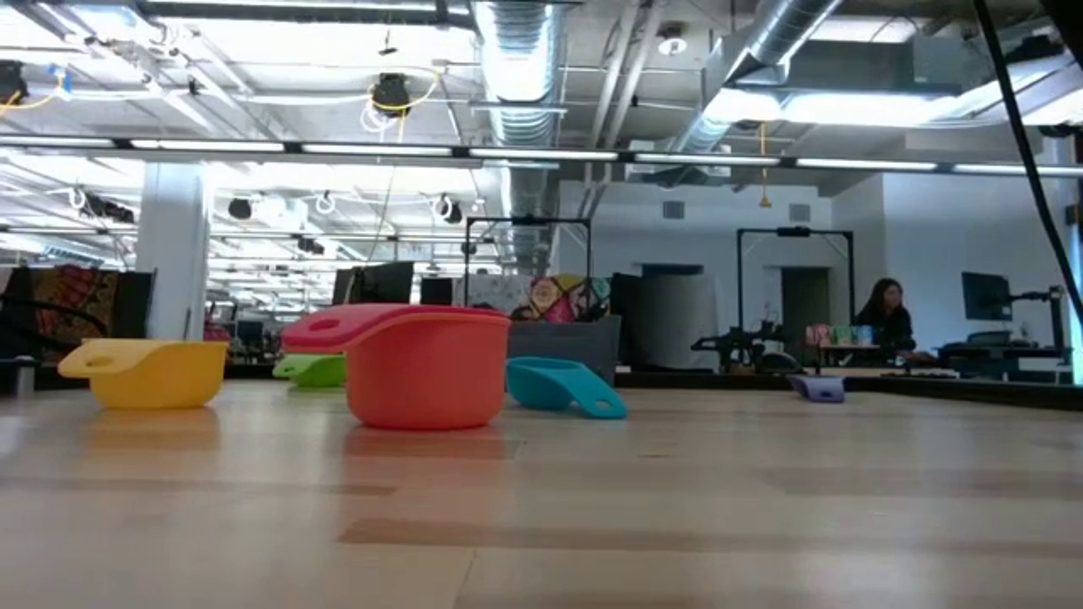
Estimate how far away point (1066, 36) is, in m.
0.332
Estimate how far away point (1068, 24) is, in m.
0.327
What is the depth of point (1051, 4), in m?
0.326
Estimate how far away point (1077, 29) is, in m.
0.327
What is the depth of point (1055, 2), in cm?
32.4
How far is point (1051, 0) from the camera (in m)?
0.324
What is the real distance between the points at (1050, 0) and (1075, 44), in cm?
3.2
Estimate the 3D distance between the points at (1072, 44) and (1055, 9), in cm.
2.5
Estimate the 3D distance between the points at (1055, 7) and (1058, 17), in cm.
0.7
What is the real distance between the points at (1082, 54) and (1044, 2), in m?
0.041
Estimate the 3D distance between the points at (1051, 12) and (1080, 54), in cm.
3.2
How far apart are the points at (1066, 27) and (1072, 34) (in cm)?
0.5
